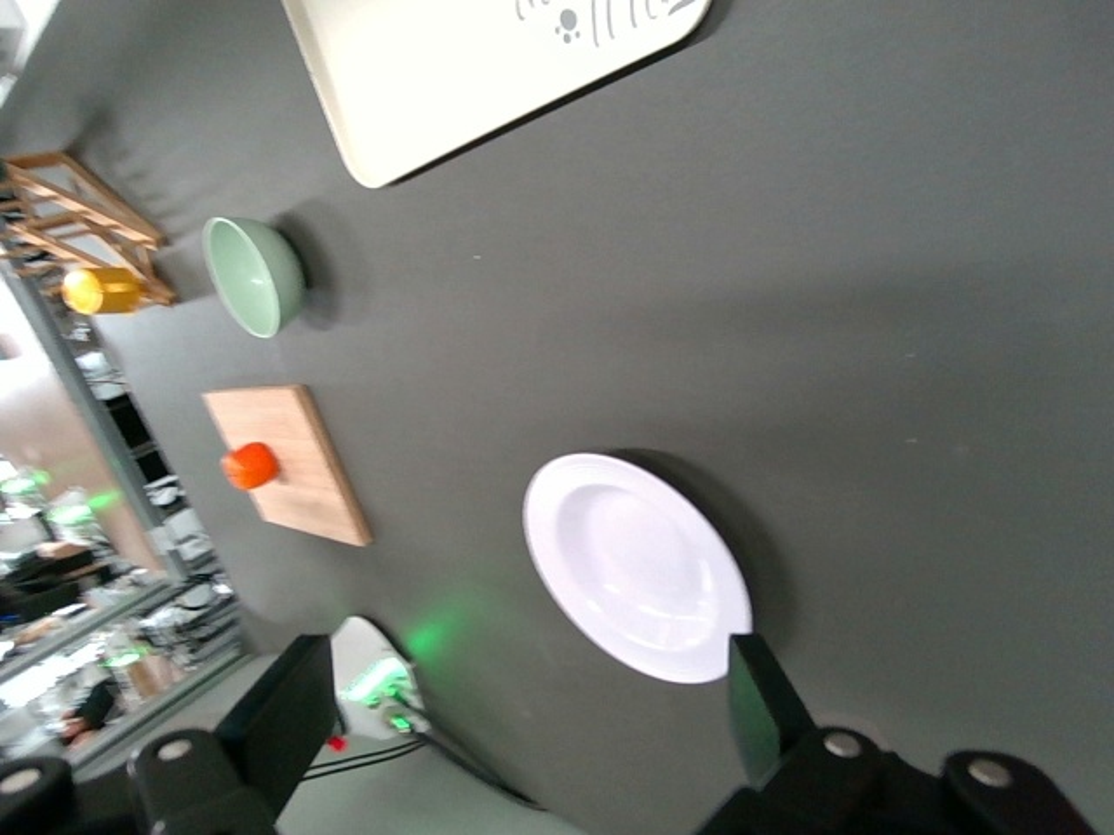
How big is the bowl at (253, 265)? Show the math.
Physical size ~ 12.2 cm
Opposite edges: (229, 218), (283, 327)
Size in the image = sqrt((283 - 229)**2 + (327 - 218)**2) = 122 px
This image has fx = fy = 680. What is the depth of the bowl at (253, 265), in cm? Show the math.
Distance = focal length * physical size / size in the image = 680 * 12.2 / 122 = 68.0 cm
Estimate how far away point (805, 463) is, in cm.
44.6
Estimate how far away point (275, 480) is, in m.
1.040
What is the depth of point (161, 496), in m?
1.979
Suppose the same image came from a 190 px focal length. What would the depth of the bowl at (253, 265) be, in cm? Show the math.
Distance = focal length * physical size / size in the image = 190 * 12.2 / 122 = 19.0 cm
